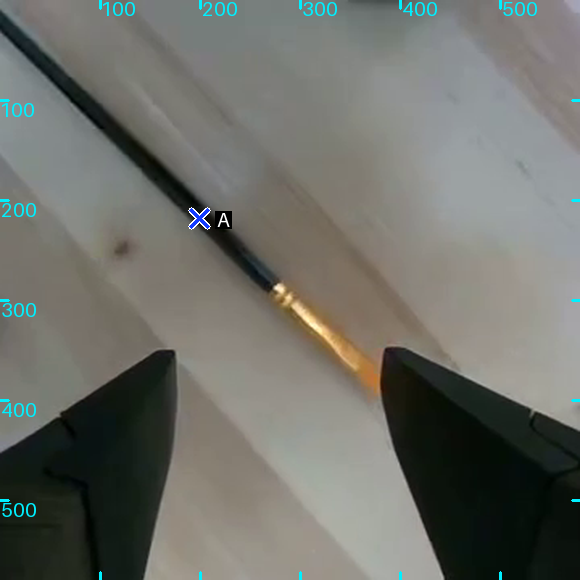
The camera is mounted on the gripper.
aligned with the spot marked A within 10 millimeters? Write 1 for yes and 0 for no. 0
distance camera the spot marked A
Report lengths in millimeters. Approximately 142 millimeters
